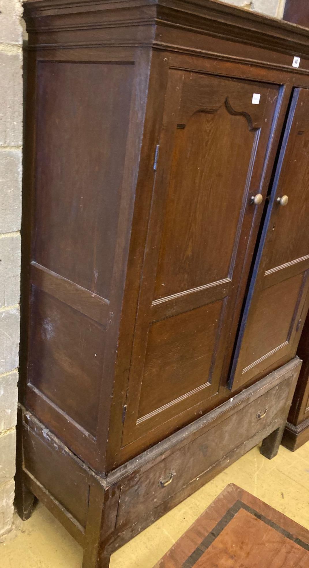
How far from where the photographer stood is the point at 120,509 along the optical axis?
1303 millimetres

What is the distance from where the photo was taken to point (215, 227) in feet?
4.01

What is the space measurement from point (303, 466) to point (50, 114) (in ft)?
6.23

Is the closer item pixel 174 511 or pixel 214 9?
pixel 214 9

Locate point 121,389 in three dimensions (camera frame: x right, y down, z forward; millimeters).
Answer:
(-88, 277, 1155)

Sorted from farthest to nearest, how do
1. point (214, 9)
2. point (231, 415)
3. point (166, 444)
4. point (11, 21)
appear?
point (231, 415) → point (166, 444) → point (11, 21) → point (214, 9)

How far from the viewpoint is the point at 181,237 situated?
3.72 ft

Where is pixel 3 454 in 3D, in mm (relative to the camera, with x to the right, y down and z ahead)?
(-511, 574, 1476)

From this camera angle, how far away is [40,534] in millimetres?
1604

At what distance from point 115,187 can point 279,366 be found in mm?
1200

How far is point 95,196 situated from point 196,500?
1377mm

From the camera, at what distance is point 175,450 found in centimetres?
141

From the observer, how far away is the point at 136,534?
1419 millimetres

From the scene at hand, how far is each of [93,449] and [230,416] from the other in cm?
61

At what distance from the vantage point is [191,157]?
41.8 inches

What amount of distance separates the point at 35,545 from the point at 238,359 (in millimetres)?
981

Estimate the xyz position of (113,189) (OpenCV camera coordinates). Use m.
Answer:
(-0.10, -0.22, 1.03)

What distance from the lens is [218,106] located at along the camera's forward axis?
3.48 ft

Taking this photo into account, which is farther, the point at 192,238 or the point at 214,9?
the point at 192,238

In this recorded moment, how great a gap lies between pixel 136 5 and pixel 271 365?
54.7 inches

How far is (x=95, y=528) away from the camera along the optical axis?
128 centimetres

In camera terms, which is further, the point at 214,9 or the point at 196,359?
the point at 196,359

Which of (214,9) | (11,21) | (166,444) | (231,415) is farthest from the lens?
(231,415)
